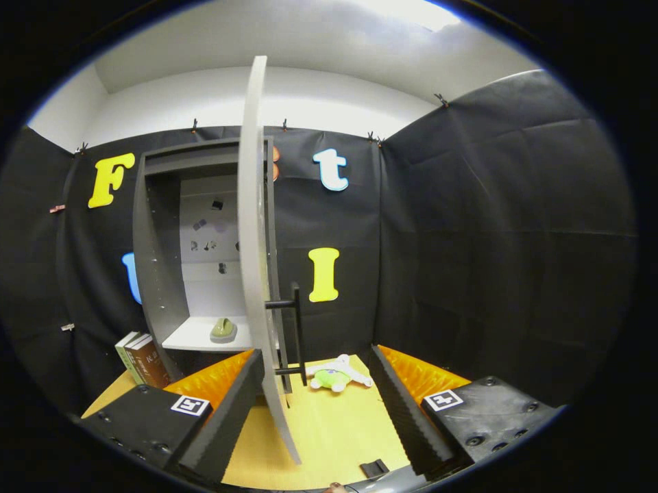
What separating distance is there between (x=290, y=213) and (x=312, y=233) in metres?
0.16

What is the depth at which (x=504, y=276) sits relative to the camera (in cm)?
57.2

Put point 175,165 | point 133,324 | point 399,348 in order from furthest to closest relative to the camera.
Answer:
point 399,348, point 133,324, point 175,165

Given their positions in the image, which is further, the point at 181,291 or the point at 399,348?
the point at 399,348

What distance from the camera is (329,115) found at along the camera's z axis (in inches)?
46.04

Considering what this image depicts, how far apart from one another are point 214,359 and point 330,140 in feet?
4.47

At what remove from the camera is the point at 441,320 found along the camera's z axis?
33.46 inches

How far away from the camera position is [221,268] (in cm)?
74.6

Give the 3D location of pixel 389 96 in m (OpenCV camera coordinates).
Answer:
(0.494, -1.353, 1.329)

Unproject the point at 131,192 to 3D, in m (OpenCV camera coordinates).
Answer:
(-0.851, -0.289, 0.664)

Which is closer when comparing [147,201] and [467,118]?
[147,201]

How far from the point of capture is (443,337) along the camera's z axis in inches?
32.22

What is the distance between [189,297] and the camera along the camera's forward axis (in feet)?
2.33

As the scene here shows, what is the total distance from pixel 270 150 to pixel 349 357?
0.96 m

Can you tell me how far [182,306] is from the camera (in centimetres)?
65.1

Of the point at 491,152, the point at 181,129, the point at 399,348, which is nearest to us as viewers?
the point at 491,152

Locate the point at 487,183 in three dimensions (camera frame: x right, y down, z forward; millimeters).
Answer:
(561, -258, 618)

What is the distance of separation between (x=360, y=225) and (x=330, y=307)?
0.53 meters

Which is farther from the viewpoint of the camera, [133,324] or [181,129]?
[181,129]

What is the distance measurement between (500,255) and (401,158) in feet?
2.59

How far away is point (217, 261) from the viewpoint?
741 mm

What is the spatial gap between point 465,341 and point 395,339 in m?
0.48

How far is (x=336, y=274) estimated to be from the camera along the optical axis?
1.16 meters
